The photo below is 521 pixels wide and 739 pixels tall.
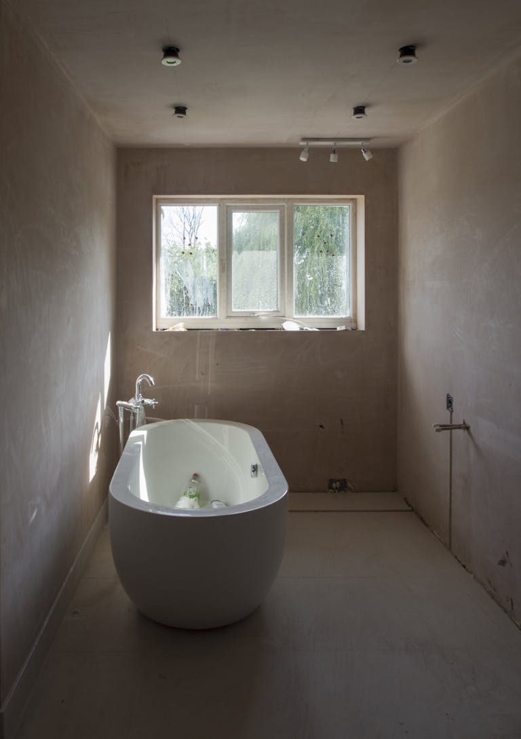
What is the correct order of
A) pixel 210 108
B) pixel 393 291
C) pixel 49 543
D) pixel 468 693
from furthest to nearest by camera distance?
pixel 393 291 → pixel 210 108 → pixel 49 543 → pixel 468 693

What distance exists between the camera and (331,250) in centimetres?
387

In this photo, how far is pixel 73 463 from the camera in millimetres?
2555

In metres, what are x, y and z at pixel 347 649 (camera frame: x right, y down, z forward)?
(0.34, 1.08, 2.07)

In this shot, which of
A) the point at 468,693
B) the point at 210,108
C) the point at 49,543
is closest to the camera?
the point at 468,693

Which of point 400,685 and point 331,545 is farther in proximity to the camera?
point 331,545

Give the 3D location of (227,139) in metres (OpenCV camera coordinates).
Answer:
(-0.21, -1.47, 3.44)

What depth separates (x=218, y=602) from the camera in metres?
1.98

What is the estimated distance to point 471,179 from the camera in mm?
2578

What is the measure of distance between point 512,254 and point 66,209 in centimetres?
194

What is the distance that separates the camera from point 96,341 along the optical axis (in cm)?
304

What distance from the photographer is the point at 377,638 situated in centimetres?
215

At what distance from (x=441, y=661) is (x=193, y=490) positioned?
165 centimetres

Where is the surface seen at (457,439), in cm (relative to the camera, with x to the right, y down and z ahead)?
(103, 37, 282)

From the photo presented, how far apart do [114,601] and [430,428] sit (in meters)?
1.96

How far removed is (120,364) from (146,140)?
57.8 inches

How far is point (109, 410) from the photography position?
11.2 feet

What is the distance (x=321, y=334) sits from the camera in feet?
12.3

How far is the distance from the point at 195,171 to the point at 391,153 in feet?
4.43

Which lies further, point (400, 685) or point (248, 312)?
point (248, 312)

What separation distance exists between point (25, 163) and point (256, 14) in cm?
97

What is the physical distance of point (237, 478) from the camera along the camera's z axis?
323 cm
